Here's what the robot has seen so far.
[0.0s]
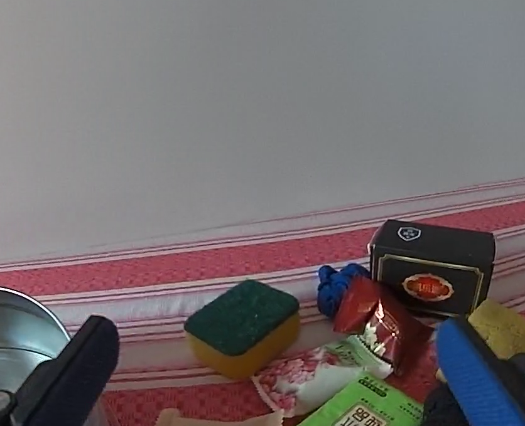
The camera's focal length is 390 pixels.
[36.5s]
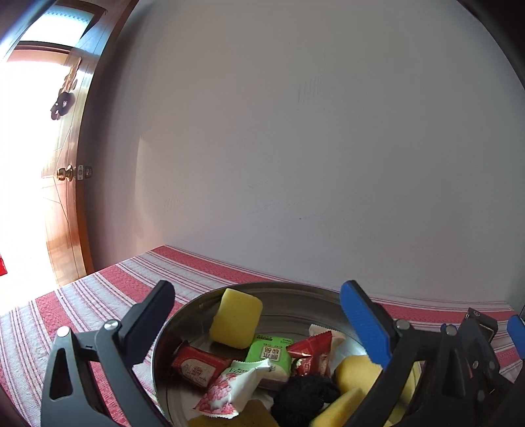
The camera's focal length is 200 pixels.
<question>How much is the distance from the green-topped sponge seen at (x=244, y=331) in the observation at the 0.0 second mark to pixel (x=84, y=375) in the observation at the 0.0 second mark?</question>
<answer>16 centimetres</answer>
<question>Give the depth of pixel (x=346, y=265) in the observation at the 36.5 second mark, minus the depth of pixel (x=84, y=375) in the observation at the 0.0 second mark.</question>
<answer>31 centimetres</answer>
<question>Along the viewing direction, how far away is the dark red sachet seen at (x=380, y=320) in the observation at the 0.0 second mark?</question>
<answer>23 centimetres</answer>
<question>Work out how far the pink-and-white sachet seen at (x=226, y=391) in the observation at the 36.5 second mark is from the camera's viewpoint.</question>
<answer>12 centimetres</answer>
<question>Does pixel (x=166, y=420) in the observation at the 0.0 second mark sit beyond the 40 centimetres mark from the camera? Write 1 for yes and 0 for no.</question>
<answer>0</answer>
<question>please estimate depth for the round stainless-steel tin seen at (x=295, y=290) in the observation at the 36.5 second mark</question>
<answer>26 centimetres</answer>
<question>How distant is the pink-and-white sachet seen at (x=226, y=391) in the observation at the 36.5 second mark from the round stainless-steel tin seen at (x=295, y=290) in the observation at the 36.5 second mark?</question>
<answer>17 centimetres</answer>
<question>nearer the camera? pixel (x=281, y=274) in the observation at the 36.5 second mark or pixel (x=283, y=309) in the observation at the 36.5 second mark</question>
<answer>Pixel (x=283, y=309) in the observation at the 36.5 second mark</answer>
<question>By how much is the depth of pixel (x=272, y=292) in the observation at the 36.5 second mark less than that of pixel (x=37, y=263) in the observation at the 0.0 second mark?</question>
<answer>11 centimetres</answer>
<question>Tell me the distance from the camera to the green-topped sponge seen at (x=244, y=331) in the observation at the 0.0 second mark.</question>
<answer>23 centimetres</answer>
